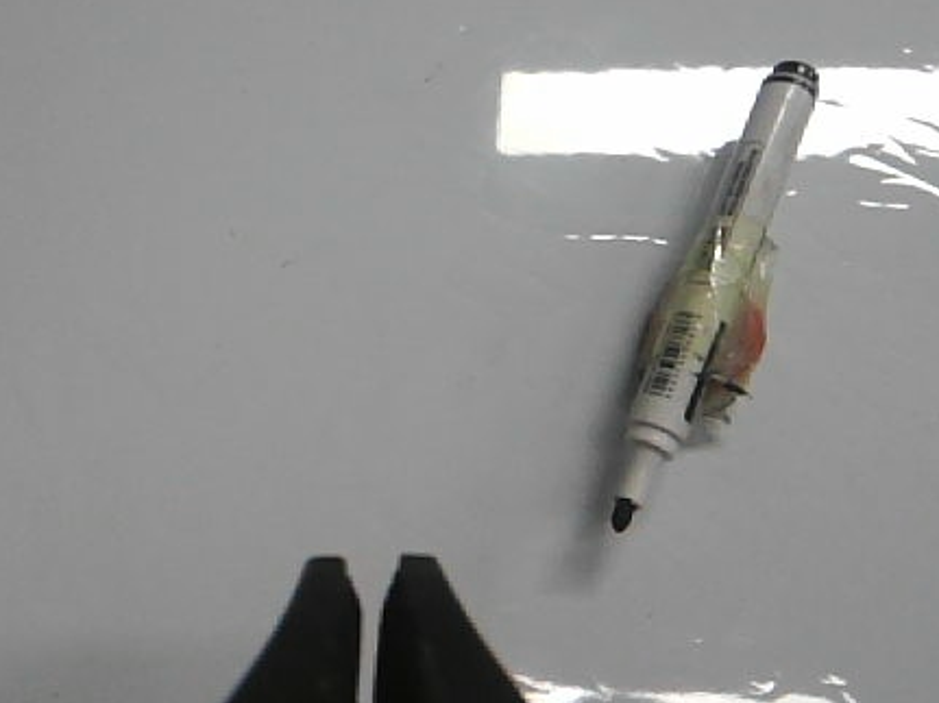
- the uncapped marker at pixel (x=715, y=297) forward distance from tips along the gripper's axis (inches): 6.2
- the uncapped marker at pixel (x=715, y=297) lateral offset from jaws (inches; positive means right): 3.5
